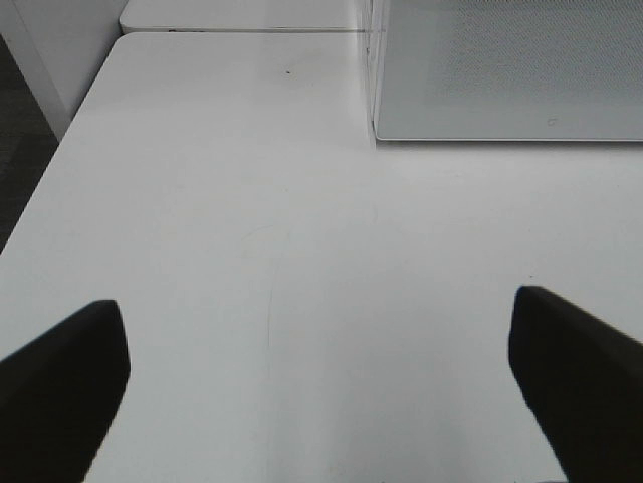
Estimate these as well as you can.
Tell me how far into the scene the spot at (544, 237) sits, measured from the camera.
(A) 45.4cm
(B) 68.1cm
Answer: A
Which lies at a shorter distance from the camera: the white table at (251, 232) or the spot at (605, 346)?
(A) the white table at (251, 232)
(B) the spot at (605, 346)
Answer: B
Tell me: the spot at (257, 320) or the spot at (41, 466), which is nearer the camera?
(A) the spot at (257, 320)
(B) the spot at (41, 466)
Answer: B
Determine the additional camera distance of the spot at (486, 238) over the spot at (68, 341).
(A) 60.1cm
(B) 35.8cm
Answer: B
